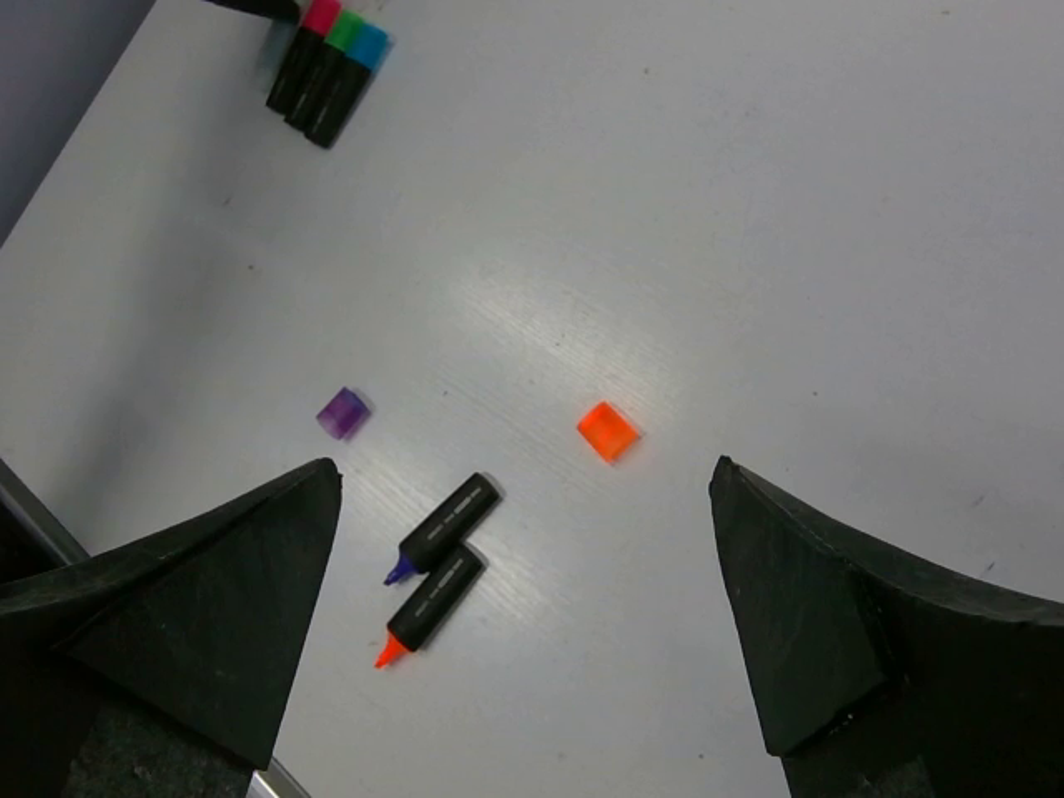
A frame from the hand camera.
Question: Tell me the width of the orange cap at (604, 424) in the real world. A rough figure will do. Reply in plain English.
Answer: Somewhere near 3cm.

Question: Report the point-to-point distance between the green cap at (341, 34) and the purple cap at (341, 416). A rough figure will do. Reply in plain English.
Answer: Approximately 32cm.

Question: Range to the purple cap at (341, 416)? A rough figure will do. Reply in plain English.
Answer: About 47cm from the camera.

